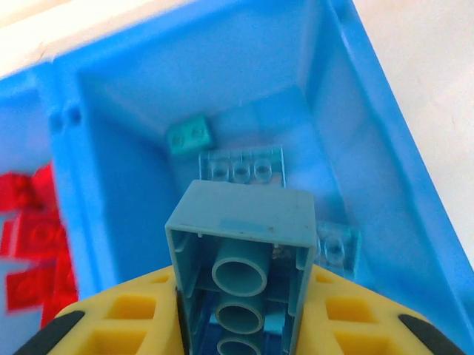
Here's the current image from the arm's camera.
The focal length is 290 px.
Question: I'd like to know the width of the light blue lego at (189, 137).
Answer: In reality, the light blue lego at (189, 137) is 0.034 m wide.

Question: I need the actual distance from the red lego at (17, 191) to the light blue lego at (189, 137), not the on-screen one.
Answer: The distance from the red lego at (17, 191) to the light blue lego at (189, 137) is 0.154 m.

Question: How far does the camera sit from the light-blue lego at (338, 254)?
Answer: The light-blue lego at (338, 254) lies at roughly 0.201 m from the camera.

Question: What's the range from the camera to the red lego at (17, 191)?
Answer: The red lego at (17, 191) lies at roughly 0.239 m from the camera.

